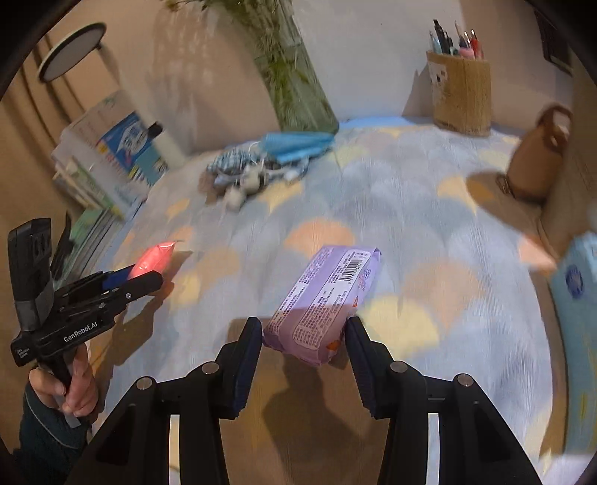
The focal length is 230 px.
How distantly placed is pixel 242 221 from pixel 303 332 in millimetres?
152

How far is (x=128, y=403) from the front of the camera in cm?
5.0

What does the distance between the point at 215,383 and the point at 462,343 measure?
0.412ft

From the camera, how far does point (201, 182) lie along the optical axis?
34.0 cm

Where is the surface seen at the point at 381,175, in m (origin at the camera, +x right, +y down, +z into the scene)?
(0.078, -0.086, 0.203)

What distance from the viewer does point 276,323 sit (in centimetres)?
12.9

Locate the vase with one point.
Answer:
(295, 82)

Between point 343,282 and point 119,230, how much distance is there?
1.795 feet

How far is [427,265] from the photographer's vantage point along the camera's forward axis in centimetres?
13.7

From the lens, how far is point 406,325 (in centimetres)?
12.1

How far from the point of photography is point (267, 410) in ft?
0.38

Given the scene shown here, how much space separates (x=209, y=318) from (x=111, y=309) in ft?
0.28

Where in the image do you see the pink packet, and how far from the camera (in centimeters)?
(157, 256), 18.7 centimeters

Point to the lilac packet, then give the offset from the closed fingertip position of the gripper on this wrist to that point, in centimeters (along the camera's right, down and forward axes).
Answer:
(328,299), offset (1.4, -1.7, -0.4)

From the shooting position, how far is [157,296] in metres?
0.21

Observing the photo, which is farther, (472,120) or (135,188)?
(135,188)

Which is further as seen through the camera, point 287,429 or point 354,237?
point 354,237

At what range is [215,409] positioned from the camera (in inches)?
2.40

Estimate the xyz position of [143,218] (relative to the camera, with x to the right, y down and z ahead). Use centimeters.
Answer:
(-29.2, -8.4, 34.8)

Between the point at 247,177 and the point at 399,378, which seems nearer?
the point at 399,378
